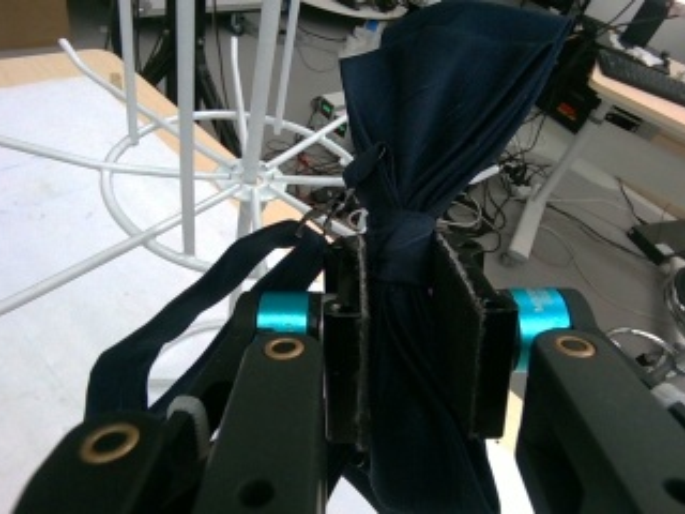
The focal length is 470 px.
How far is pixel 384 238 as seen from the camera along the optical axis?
104 millimetres

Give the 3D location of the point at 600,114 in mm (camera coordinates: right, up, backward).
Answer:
(829, 458, -1470)

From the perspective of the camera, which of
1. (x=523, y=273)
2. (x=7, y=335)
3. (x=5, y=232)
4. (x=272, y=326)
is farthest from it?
(x=523, y=273)

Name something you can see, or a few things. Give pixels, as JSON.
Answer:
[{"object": "dark navy bow tie", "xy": [444, 129]}, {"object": "wire hooks", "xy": [58, 155]}]

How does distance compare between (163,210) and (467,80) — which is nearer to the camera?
(467,80)

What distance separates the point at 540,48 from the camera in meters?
0.097

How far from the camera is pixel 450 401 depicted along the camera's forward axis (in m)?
0.090

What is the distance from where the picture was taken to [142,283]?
14.84 inches

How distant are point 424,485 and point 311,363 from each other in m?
0.046

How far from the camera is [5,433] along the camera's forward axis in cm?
27.9

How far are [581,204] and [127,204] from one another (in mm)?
2022

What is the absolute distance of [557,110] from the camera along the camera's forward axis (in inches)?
101.78

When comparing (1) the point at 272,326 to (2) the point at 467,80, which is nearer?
(1) the point at 272,326

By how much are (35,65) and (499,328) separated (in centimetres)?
67.6

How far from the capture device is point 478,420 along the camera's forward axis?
0.081 m

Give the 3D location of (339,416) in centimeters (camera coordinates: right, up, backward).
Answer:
(-0.1, -2.8, -8.0)

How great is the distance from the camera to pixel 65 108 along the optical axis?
506 millimetres

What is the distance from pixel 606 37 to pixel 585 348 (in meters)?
1.646
